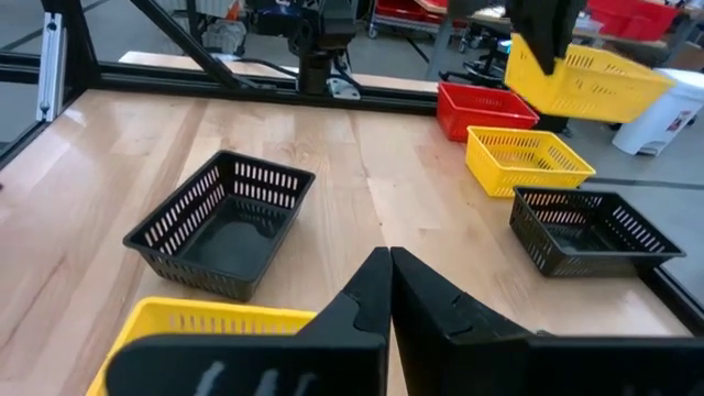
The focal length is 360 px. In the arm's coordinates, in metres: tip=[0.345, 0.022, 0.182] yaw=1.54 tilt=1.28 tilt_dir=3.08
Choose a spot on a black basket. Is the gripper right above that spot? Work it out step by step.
Black basket: at (206, 240)
Spot straight below the gripper: below the picture
Gap right in the picture ~ -0.141 m
Gap up in the picture ~ 0.179 m
Picture right, in the arm's axes = (cos(yaw), sin(yaw)) = (cos(1.54), sin(1.54)) = (0.031, 1.000)
Picture up, in the arm's axes = (-sin(yaw), cos(yaw)) = (-1.000, 0.031)
Move = gap right * picture right + gap up * picture up = -0.141 * (0.031, 1.000) + 0.179 * (-1.000, 0.031) = (-0.183, -0.135) m
New position = tip + move = (0.345, 0.022) + (-0.183, -0.135) = (0.162, -0.113) m
Distance to move = sqrt((-0.183)**2 + (-0.135)**2) = 0.227 m
Lined up (within 0.02 m)? 0.227 >= 0.02, so no
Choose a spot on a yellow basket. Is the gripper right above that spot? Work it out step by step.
Yellow basket: at (602, 88)
Spot straight below the gripper: below the picture
Gap right in the picture ~ 0.249 m
Gap up in the picture ~ 0.288 m
Picture right, in the arm's axes = (cos(yaw), sin(yaw)) = (cos(1.54), sin(1.54)) = (0.031, 1.000)
Picture up, in the arm's axes = (-sin(yaw), cos(yaw)) = (-1.000, 0.031)
Move = gap right * picture right + gap up * picture up = 0.249 * (0.031, 1.000) + 0.288 * (-1.000, 0.031) = (-0.280, 0.258) m
New position = tip + move = (0.345, 0.022) + (-0.280, 0.258) = (0.065, 0.280) m
Distance to move = sqrt((-0.280)**2 + 0.258**2) = 0.381 m
Lined up (within 0.02 m)? 0.381 >= 0.02, so no
